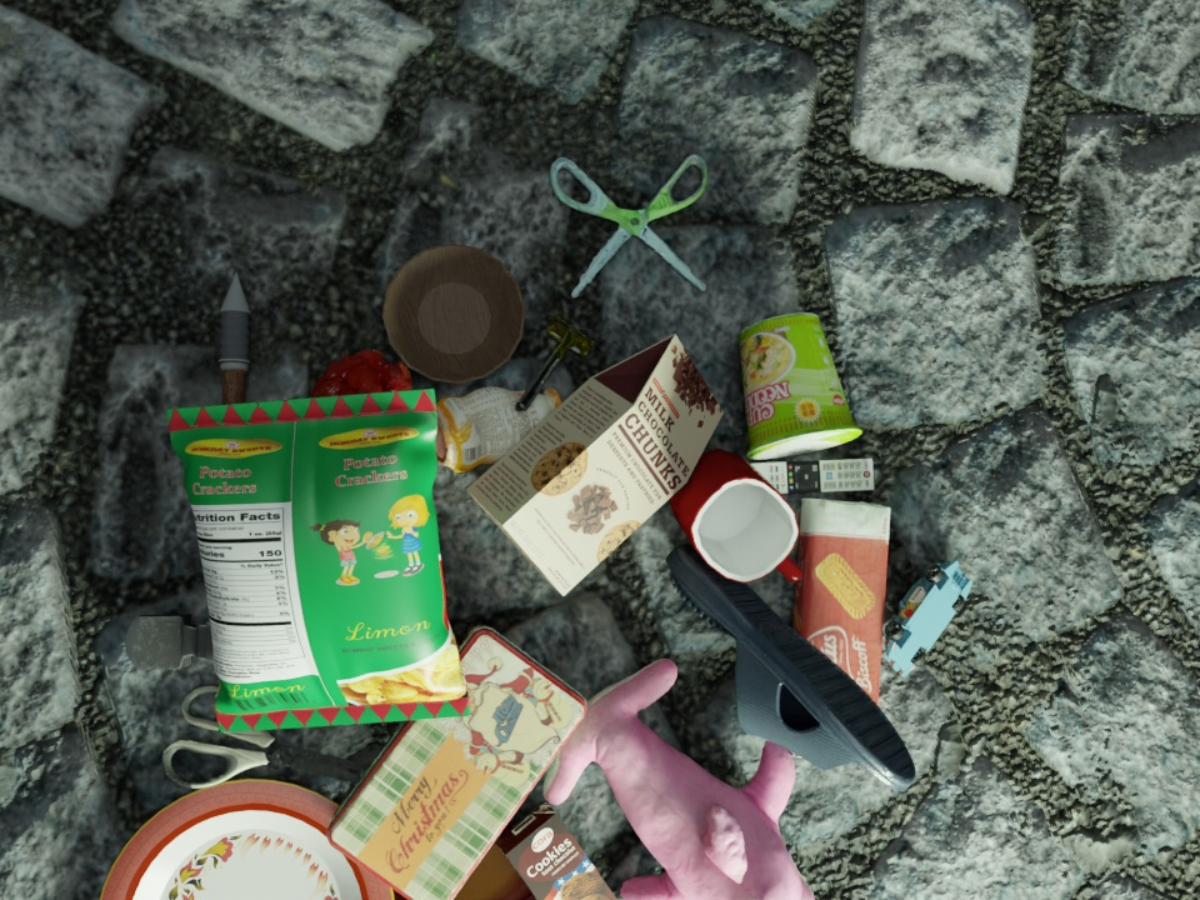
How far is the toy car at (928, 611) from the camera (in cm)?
100.3
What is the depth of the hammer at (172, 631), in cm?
92.8
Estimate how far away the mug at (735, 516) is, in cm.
94.8
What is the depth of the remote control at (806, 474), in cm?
100.8
